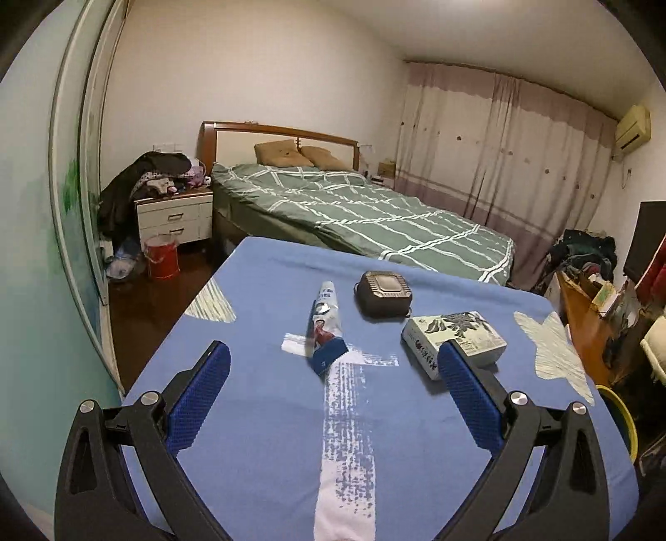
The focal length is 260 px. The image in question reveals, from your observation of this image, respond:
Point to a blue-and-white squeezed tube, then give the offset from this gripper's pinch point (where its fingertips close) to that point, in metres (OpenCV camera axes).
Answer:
(326, 329), offset (-0.004, 0.019, 0.117)

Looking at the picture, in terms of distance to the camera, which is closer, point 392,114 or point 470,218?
point 470,218

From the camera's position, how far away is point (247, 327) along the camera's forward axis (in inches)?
10.10

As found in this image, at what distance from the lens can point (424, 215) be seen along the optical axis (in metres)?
1.815

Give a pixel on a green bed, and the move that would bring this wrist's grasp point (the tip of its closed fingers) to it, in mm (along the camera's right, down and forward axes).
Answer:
(375, 217), offset (261, -371, 1328)

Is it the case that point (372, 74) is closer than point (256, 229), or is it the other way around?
point (256, 229)

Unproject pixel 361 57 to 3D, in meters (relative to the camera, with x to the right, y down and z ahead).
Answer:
(0.377, -2.608, 2.235)

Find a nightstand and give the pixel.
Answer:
(175, 217)

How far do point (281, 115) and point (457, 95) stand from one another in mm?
2213

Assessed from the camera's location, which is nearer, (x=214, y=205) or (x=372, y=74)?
(x=214, y=205)

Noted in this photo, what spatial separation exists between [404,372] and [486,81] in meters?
3.530

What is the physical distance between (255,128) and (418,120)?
217.3 centimetres

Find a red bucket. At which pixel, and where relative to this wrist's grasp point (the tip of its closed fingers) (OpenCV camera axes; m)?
(162, 256), offset (-1.072, -0.151, 1.259)

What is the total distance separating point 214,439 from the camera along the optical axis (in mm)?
144

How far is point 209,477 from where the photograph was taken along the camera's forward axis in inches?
4.57

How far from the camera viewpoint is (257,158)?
2.037m

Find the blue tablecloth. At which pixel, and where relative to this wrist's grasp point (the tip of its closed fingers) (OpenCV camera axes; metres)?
(258, 416), offset (-0.055, 0.075, 0.041)

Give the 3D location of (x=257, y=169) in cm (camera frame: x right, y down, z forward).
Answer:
(-57.9, -82.9, 184.8)

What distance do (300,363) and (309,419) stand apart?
0.061 m

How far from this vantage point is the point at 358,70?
2322 millimetres

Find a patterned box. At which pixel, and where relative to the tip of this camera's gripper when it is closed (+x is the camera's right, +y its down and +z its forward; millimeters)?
[461,327], offset (155, 28, 140)

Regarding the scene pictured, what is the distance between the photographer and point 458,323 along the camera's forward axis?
276 millimetres

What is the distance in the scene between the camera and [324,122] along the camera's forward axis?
7.997 feet
